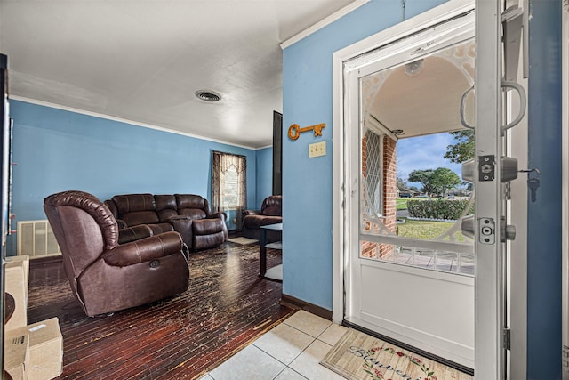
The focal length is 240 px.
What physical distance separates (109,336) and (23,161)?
138 inches

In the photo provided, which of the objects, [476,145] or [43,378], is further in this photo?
[43,378]

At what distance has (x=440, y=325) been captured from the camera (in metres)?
1.46

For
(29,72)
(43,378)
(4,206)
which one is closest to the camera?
(4,206)

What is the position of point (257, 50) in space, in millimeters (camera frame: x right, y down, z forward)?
(-267, -1373, 2340)

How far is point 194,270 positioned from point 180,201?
2.25 m

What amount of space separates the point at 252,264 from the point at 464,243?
2.68m

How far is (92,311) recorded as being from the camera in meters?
1.89

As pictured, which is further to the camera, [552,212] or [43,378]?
[43,378]

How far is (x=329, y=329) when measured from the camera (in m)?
1.75

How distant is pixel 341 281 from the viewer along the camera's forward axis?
1.81 meters

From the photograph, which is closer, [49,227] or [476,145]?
[476,145]

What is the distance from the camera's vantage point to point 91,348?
1.58 meters

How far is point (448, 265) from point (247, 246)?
3654 mm

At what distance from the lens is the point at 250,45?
227 cm

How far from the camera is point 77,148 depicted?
400 centimetres

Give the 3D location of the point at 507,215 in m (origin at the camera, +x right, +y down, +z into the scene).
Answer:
(1.07, 0.12, 1.14)

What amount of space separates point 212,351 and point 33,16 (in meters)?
2.87

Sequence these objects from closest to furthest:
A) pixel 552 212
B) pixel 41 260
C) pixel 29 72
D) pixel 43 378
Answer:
1. pixel 552 212
2. pixel 43 378
3. pixel 29 72
4. pixel 41 260

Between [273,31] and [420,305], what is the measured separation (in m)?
2.40

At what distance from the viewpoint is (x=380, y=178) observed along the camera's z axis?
176 cm

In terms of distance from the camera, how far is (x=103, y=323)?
1885 millimetres

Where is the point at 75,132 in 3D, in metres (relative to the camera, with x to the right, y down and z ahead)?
(-3.49, -0.96, 3.96)
